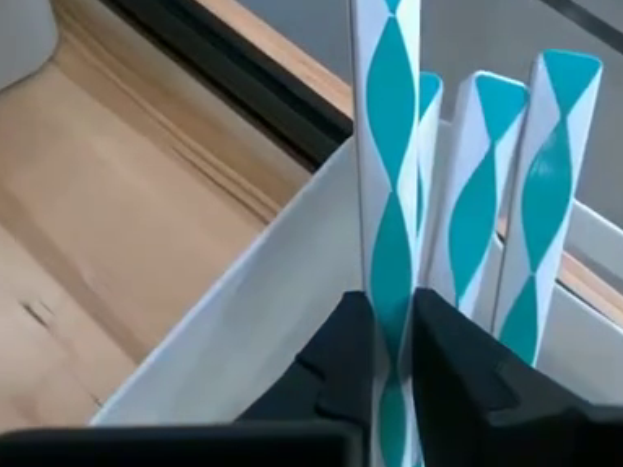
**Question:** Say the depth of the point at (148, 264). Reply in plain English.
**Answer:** Its depth is about 7.8 inches.

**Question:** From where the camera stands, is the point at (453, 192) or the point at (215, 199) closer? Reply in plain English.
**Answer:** The point at (453, 192), by the look of it.

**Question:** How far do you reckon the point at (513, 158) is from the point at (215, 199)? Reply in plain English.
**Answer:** Somewhere around 4.9 inches.

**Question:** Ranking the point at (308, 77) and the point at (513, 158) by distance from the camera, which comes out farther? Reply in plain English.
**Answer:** The more distant is the point at (308, 77).

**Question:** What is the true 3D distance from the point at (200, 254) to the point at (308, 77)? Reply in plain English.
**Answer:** ~3.4 inches

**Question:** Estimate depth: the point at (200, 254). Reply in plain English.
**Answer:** Roughly 7.9 inches.

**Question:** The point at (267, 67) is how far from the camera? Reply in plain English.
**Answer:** Roughly 8.7 inches from the viewpoint.

